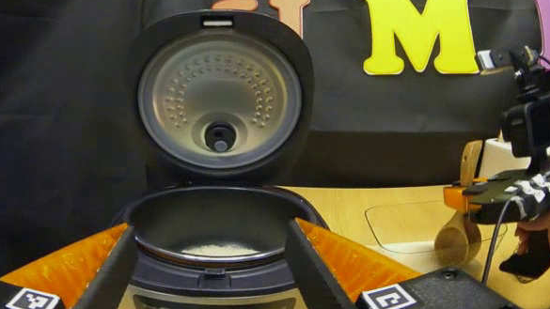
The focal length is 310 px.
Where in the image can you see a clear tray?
[405,226]

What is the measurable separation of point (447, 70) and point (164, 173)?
0.69 meters

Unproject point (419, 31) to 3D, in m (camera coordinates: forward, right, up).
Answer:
(0.629, 0.383, 0.322)

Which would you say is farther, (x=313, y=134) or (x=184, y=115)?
(x=313, y=134)

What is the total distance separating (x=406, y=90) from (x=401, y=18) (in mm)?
208

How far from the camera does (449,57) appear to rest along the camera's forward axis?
0.62 m

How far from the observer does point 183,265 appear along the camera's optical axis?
0.22 m

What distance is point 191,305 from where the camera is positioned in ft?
0.60

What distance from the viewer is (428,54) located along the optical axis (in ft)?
2.10

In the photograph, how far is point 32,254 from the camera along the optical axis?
0.70 metres

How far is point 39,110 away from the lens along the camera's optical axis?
65.1cm

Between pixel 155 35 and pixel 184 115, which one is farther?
pixel 184 115

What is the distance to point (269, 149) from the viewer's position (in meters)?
0.37

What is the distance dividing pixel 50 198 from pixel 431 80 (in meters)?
1.15

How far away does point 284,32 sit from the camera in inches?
10.49

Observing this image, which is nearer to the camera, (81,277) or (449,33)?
(81,277)

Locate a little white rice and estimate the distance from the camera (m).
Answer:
(217,249), 0.397 m

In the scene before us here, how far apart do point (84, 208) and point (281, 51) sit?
913mm

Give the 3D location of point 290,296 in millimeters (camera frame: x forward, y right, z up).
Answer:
(199, 17, -120)
